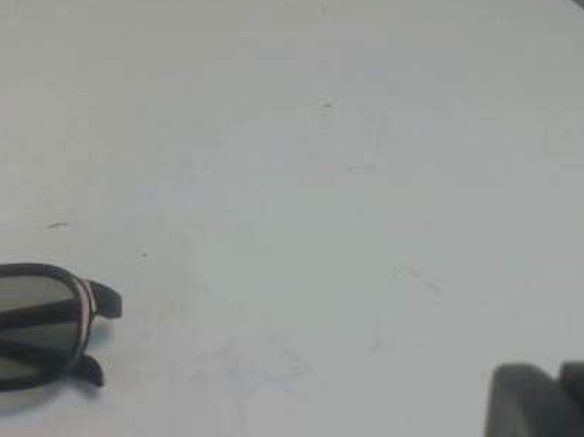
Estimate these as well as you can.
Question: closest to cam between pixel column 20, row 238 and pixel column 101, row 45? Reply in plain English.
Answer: Of pixel column 20, row 238 and pixel column 101, row 45, the camera is closer to pixel column 20, row 238.

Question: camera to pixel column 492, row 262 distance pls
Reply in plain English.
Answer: Pixel column 492, row 262 has a depth from the camera of 0.343 m.

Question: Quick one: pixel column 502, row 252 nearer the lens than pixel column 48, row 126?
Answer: Yep

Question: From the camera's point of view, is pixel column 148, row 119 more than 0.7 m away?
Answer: Nope

